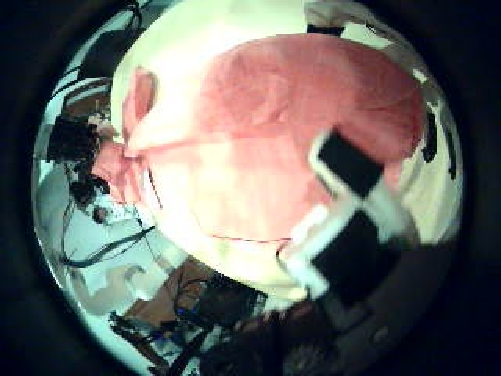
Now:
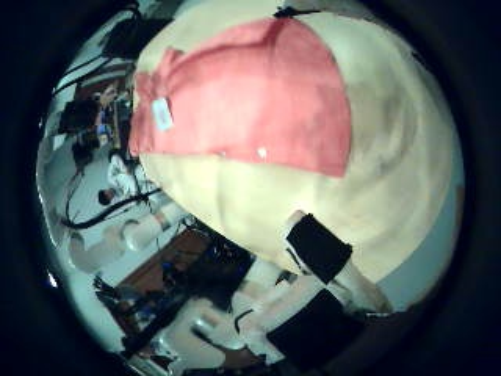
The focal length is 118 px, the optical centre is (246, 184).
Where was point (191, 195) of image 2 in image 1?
[195, 247]
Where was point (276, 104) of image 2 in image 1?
[314, 198]
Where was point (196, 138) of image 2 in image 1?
[193, 209]
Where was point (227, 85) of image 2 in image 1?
[232, 154]
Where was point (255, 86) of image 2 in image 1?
[284, 167]
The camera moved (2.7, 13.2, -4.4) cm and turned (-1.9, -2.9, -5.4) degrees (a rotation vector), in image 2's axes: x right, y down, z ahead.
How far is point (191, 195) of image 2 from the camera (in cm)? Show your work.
Match in image 1: (195, 247)
Lens distortion: too large to triangulate
Estimated depth ≈ 37.5 cm
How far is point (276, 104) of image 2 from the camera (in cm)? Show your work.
Match in image 1: (314, 198)
Lens distortion: too large to triangulate
Estimated depth ≈ 14.7 cm
